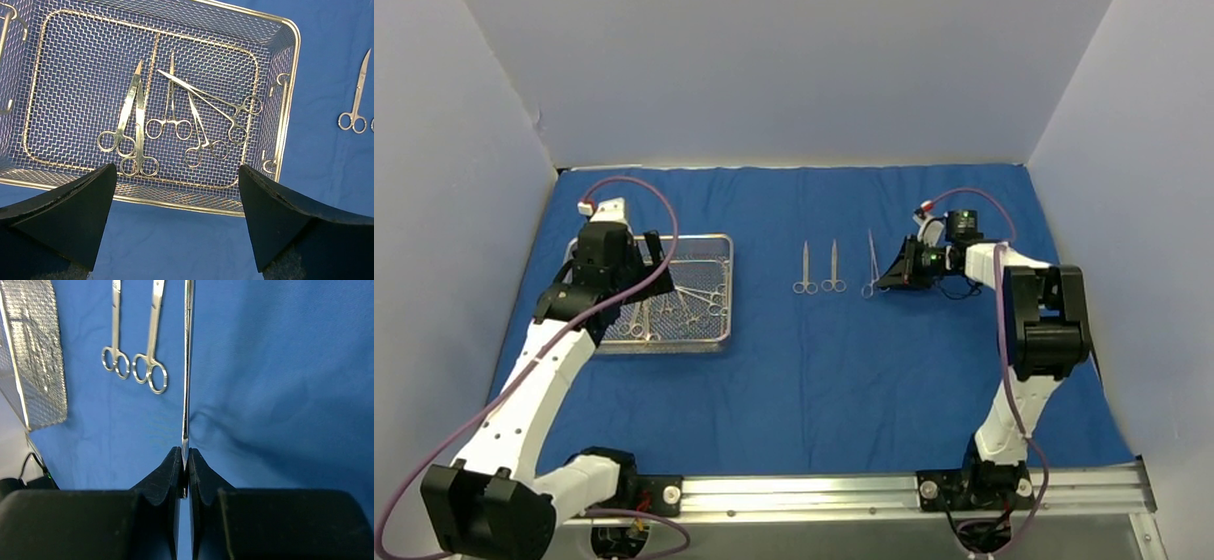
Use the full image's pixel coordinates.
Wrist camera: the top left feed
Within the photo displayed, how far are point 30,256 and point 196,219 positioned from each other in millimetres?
286

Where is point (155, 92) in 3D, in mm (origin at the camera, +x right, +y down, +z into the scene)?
(-42, -71, 323)

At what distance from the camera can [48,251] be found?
0.08m

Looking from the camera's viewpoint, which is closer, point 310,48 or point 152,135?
point 152,135

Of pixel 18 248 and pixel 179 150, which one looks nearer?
pixel 18 248

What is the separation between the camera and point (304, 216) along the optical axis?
0.07m

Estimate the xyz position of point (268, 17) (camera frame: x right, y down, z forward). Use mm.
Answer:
(100, -152, 274)

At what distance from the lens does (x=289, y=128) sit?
35.3 cm

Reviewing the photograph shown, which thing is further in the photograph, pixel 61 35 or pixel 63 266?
pixel 61 35

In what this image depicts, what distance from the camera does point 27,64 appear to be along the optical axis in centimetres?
30.1

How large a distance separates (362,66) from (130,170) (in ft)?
1.32

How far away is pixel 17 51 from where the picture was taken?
11.20 inches

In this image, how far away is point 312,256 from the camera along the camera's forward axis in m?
0.06

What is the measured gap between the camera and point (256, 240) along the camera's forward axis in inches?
4.49

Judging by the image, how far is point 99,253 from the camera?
32.0cm

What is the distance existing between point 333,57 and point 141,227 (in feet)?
1.30

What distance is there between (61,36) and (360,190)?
0.51 m
